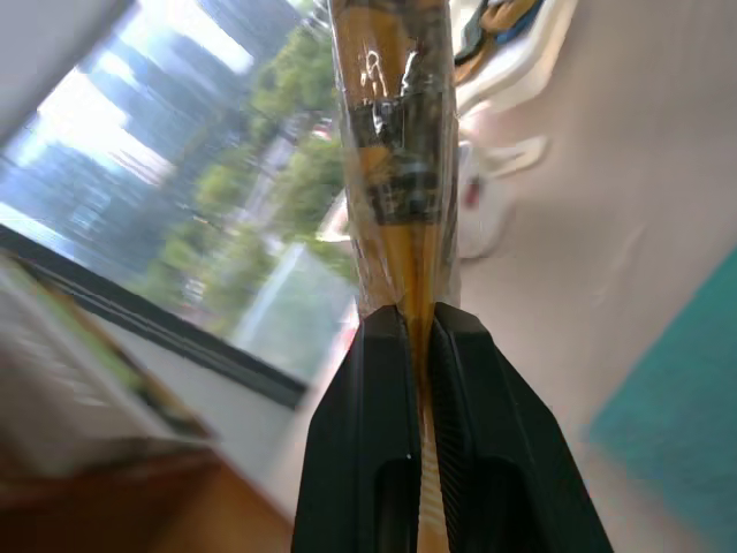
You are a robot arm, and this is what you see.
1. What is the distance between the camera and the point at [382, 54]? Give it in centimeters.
10.1 cm.
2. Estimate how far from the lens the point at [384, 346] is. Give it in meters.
0.076 m.
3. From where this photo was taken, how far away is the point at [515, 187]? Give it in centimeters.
45.1 cm.
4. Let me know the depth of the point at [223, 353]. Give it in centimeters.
71.8 cm.
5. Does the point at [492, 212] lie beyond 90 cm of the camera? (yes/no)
No.
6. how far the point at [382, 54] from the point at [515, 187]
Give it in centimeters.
38.1 cm.
